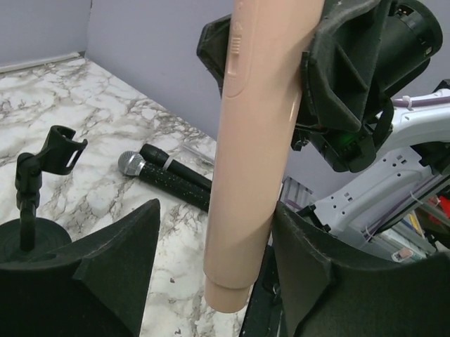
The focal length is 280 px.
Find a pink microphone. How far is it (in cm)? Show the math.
Location: (256, 161)
Endpoints: (217, 143), (286, 159)
Apparent span = sqrt((286 - 217)^2 + (159 - 143)^2) = 71 px
Physical span: about 3.1 cm
Depth = focal length * physical span / apparent span = 280 * 3.1 / 71 = 12.2 cm
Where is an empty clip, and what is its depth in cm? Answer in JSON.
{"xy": [60, 149], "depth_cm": 29.5}
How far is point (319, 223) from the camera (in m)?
0.505
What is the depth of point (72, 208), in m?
0.472
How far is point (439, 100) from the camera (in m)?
0.356
